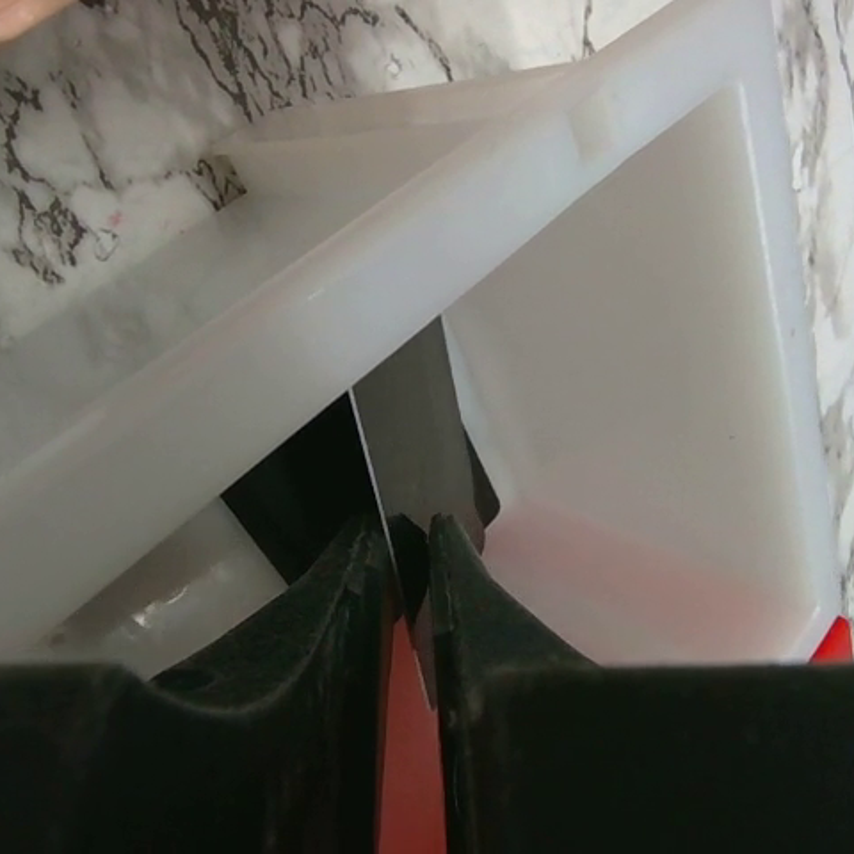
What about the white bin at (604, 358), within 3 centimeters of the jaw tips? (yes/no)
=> No.
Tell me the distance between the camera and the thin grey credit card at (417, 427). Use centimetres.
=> 15 centimeters.
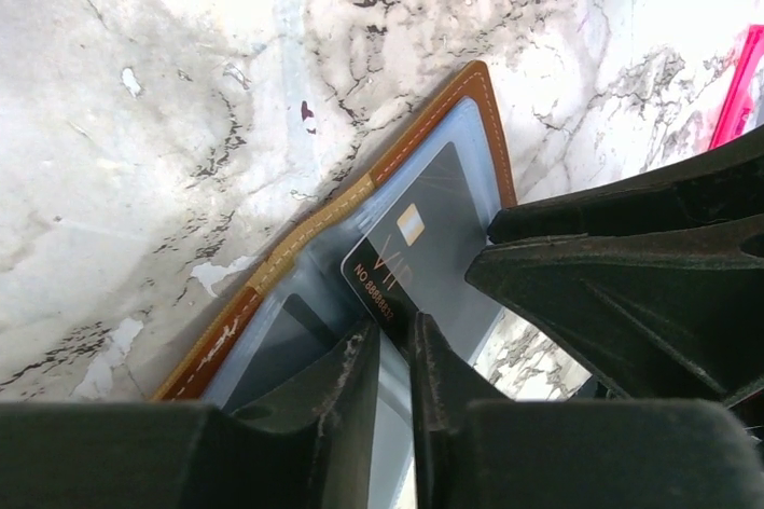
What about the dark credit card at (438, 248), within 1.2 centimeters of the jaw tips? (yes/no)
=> No.
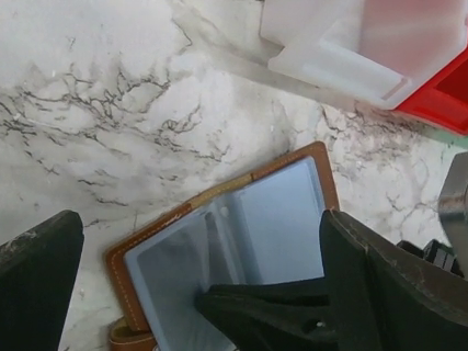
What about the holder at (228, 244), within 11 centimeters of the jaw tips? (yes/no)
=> No.
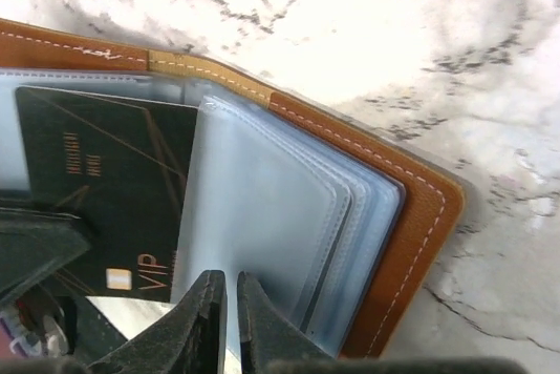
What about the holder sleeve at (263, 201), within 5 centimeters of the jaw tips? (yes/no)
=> Yes.
